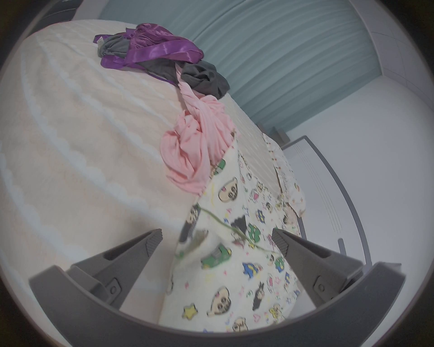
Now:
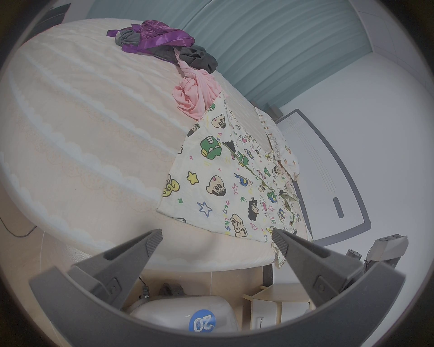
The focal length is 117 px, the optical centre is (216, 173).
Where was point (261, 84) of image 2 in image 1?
[269, 107]
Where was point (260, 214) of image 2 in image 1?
[265, 296]
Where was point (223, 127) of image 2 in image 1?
[234, 198]
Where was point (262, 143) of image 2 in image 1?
[271, 184]
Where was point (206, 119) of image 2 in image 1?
[211, 191]
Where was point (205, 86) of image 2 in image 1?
[212, 130]
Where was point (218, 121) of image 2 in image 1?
[228, 192]
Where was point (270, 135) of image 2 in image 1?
[278, 170]
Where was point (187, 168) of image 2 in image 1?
[182, 304]
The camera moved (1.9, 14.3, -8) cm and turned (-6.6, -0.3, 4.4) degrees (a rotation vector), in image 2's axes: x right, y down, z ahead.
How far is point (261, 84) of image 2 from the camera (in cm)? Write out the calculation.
Match in image 1: (269, 107)
Lens distortion: too large to triangulate
Depth by eye ≈ 127.9 cm
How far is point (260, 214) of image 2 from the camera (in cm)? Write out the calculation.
Match in image 1: (265, 296)
Lens distortion: too large to triangulate
Depth by eye ≈ 28.5 cm
